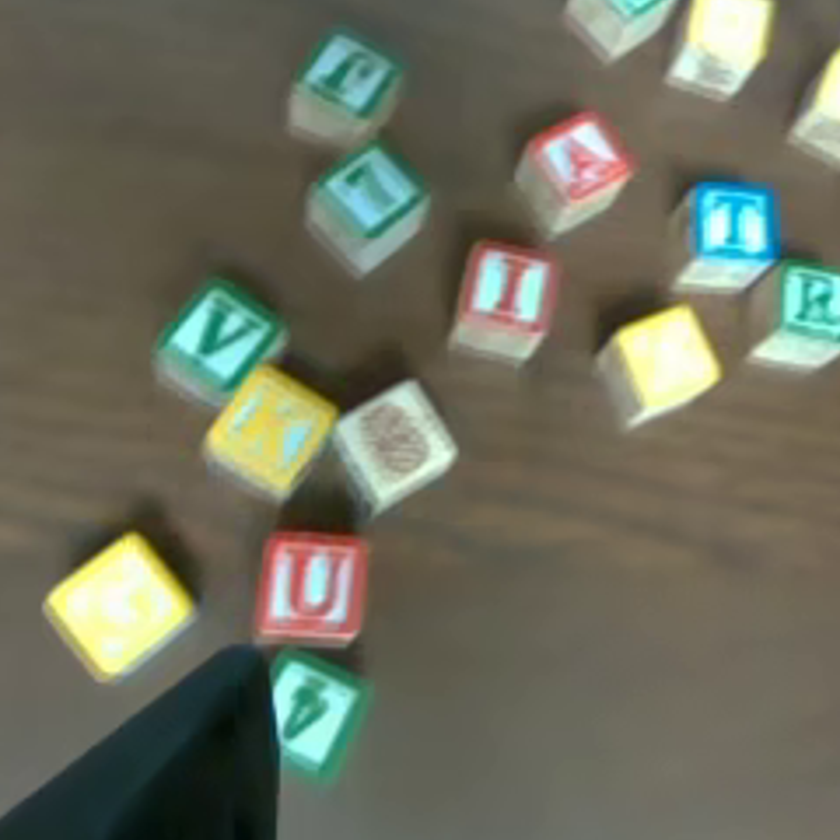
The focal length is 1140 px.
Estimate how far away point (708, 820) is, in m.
0.382
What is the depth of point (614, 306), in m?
0.434
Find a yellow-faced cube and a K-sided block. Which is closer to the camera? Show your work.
Yellow-faced cube: at (271, 428), depth ≈ 36.0 cm
K-sided block: at (575, 169), depth ≈ 41.5 cm
Comparison: 36.0 < 41.5
Answer: yellow-faced cube
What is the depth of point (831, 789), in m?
0.395
